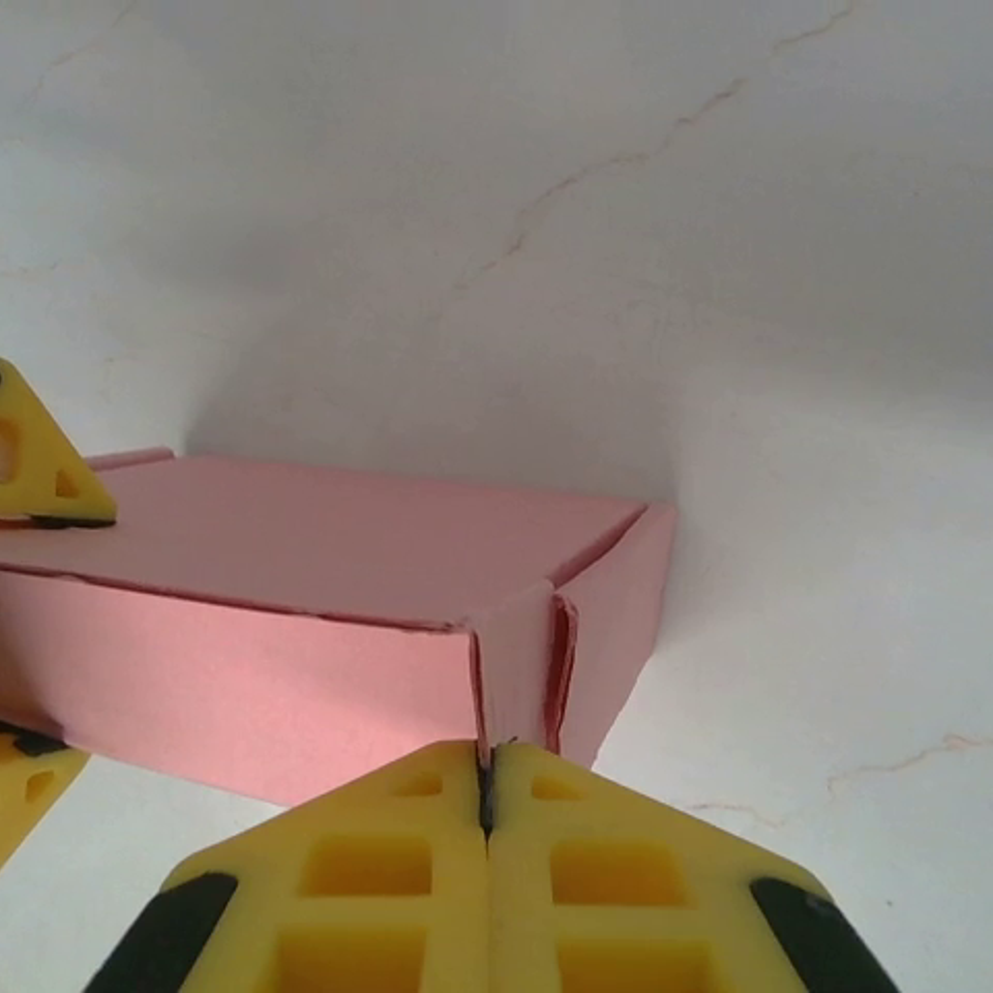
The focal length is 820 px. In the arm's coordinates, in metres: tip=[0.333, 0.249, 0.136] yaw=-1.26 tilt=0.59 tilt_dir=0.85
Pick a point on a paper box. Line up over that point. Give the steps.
Paper box: at (274, 629)
Spot straight below the gripper: (560, 721)
Error right in the image ≈ -0.031 m
Error up in the image ≈ 0.016 m
Image right, in the arm's axes = (cos(yaw), sin(yaw)) = (cos(-1.26), sin(-1.26)) = (0.306, -0.952)
Image up, in the arm's axes = (-sin(yaw), cos(yaw)) = (0.952, 0.306)
Move = error right · image right + error up · image up = -0.031 · (0.306, -0.952) + 0.016 · (0.952, 0.306) = (0.006, 0.034) m
Target = tip + move = (0.333, 0.249) + (0.006, 0.034) = (0.339, 0.283) m
Length of the move = √(0.006² + 0.034²) = 0.035 m
Lined up before moving (within 0.02 m)? 0.035 ≥ 0.02, so no
